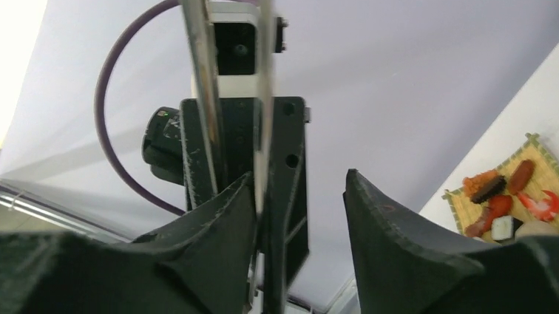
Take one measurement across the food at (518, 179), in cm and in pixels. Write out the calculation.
Actual size ~ 6.5 cm
Edge pixels: (510, 192), (532, 161)
Size in pixels = sqrt((532 - 510)**2 + (192 - 161)**2) = 38 px
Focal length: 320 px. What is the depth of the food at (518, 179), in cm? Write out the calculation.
Depth = focal length * actual size / size in pixels = 320 * 6.5 / 38 = 54.7 cm
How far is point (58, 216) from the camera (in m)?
0.789
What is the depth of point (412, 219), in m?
0.087
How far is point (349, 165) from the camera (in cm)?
77.4
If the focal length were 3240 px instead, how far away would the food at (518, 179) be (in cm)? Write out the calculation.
Depth = focal length * actual size / size in pixels = 3240 * 6.5 / 38 = 554.2 cm
